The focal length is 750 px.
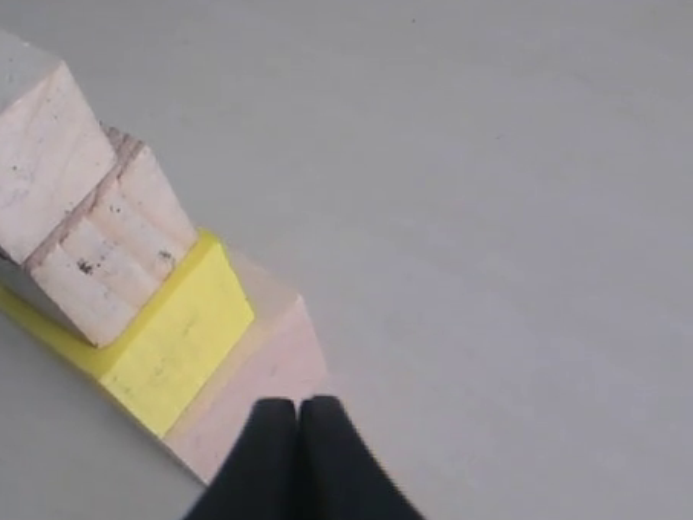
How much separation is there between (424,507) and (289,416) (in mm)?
247

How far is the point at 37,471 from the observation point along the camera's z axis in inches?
14.30

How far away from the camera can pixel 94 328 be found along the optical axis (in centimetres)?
22.1

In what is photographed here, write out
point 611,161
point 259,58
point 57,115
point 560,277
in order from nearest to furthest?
point 57,115, point 560,277, point 611,161, point 259,58

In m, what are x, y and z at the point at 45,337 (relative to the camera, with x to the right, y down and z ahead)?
(-0.096, 0.025, 0.235)

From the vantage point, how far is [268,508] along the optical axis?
0.08 m

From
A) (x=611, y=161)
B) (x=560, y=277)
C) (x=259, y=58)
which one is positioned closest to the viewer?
(x=560, y=277)

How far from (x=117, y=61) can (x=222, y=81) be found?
0.276 ft

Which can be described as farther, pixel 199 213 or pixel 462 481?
pixel 199 213

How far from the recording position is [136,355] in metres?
0.24

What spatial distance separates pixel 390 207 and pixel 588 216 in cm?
10.2

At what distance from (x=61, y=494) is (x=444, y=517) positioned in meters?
0.18

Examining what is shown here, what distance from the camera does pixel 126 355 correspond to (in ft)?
0.76

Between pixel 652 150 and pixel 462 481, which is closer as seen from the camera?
pixel 462 481

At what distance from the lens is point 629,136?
42.7 cm

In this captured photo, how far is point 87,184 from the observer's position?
0.20 m

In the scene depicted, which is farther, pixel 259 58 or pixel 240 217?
pixel 259 58

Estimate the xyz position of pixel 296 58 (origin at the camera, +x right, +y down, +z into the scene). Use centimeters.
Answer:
(-3.3, -13.2, 49.2)

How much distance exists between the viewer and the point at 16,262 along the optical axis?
0.617 ft

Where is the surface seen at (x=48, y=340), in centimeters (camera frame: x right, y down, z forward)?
(-9.5, 2.6, 23.5)

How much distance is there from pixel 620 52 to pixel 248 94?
225mm

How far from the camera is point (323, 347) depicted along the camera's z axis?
0.38 m

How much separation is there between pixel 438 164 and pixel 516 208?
52 millimetres
